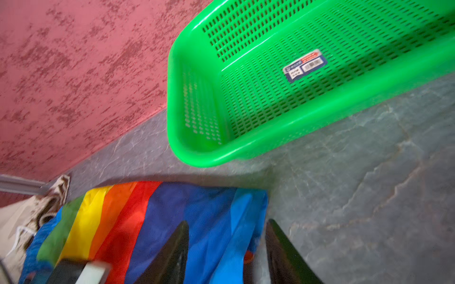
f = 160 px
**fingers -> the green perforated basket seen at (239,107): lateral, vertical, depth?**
It needs 2.8 centimetres right, 1.0 centimetres up and 20.2 centimetres forward.

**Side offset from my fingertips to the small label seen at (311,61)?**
Probably 13.4 centimetres right.

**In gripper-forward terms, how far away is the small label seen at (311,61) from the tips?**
Roughly 19.8 centimetres ahead of the tips.

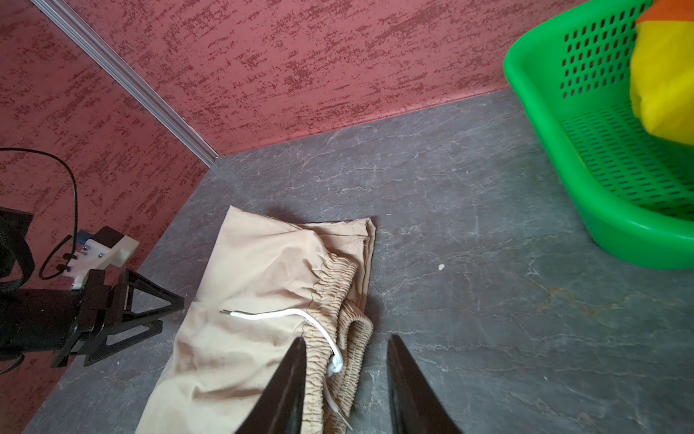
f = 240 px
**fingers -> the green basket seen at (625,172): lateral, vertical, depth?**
It needs 27.3 centimetres right, 1.4 centimetres up and 15.7 centimetres forward.

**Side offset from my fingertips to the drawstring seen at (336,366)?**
Probably 0.4 centimetres left.

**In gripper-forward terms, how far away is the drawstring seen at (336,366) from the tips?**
Roughly 7.6 centimetres ahead of the tips.

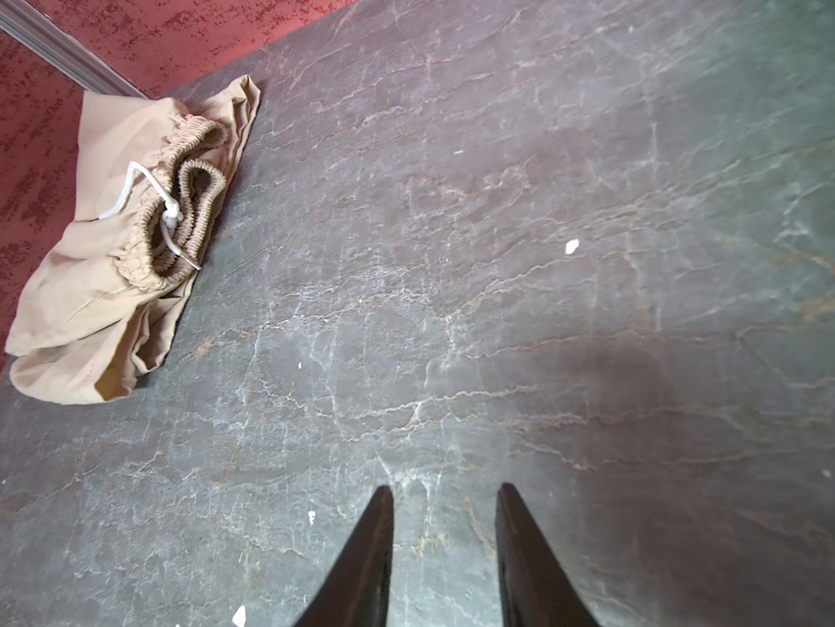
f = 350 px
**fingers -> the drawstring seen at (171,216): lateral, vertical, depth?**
It needs 22.7 centimetres left, 1.5 centimetres up and 24.4 centimetres forward.

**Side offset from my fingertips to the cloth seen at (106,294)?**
Probably 28.6 centimetres left.

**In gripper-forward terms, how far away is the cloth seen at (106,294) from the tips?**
Roughly 21.7 centimetres ahead of the tips.

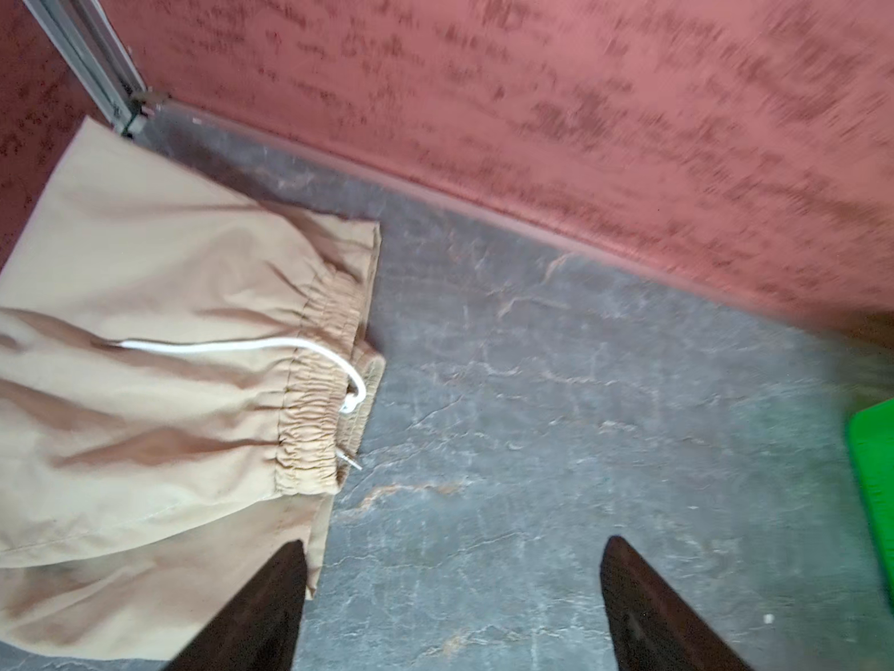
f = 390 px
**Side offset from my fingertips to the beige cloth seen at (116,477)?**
Probably 21.3 centimetres left.

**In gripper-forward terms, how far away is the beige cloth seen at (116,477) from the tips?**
Roughly 12.4 centimetres ahead of the tips.

